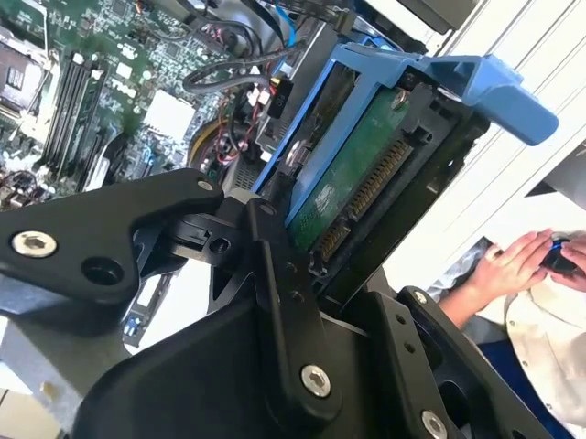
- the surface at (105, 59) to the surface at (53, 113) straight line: 87 millimeters
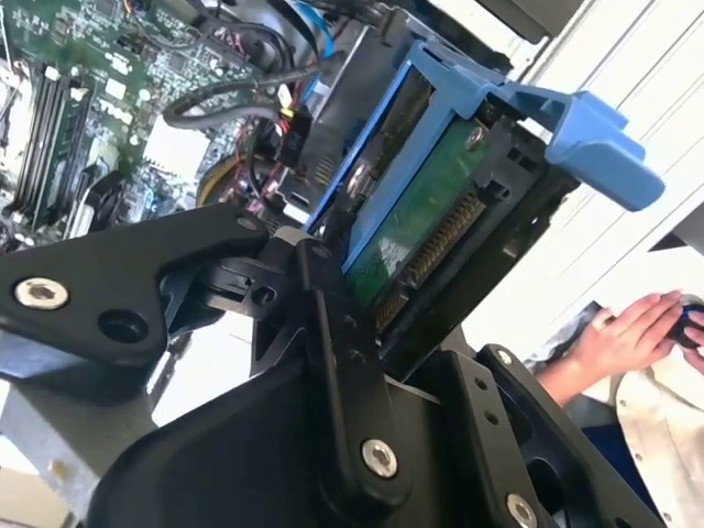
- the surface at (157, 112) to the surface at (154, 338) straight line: 344 millimeters
